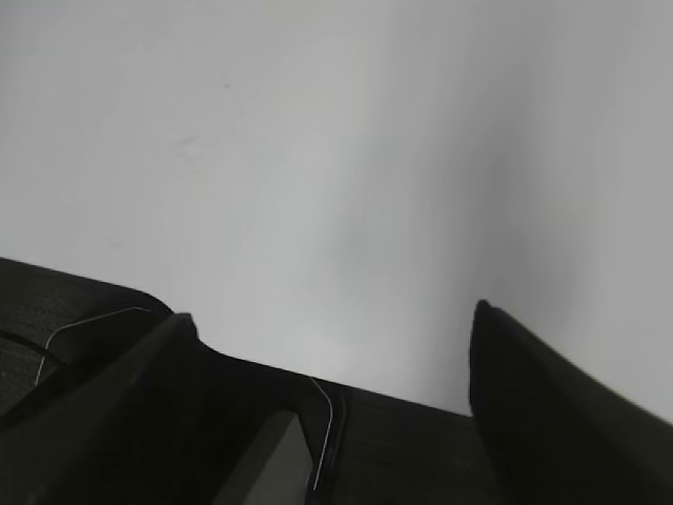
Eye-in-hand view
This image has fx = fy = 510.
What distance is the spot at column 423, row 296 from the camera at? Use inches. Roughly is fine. 11 in
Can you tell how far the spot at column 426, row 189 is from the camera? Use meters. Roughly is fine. 0.30 m
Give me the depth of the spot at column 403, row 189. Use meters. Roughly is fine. 0.30 m
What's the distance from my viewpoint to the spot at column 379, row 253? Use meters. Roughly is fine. 0.30 m
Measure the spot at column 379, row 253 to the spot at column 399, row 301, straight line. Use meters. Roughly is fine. 0.03 m
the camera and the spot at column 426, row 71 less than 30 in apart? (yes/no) yes
